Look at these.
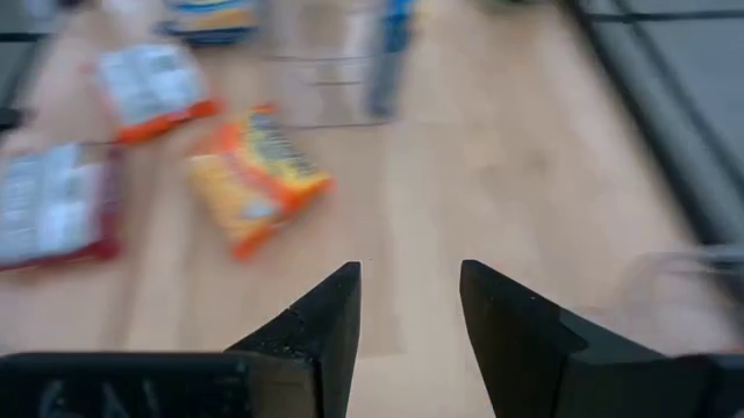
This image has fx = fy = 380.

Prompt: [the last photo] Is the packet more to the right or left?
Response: Left.

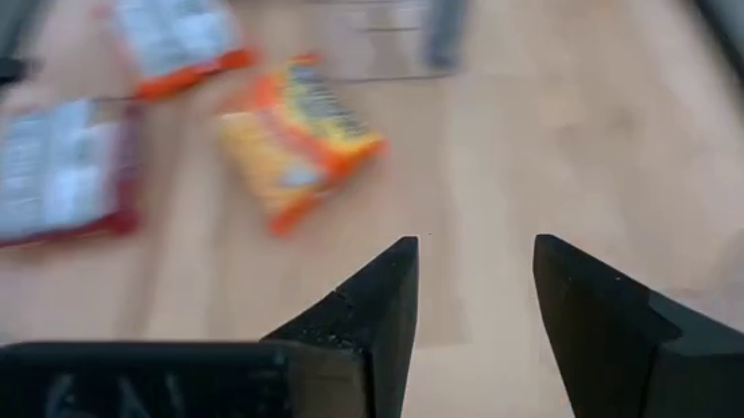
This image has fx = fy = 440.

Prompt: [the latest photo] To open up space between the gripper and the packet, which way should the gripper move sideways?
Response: Right.

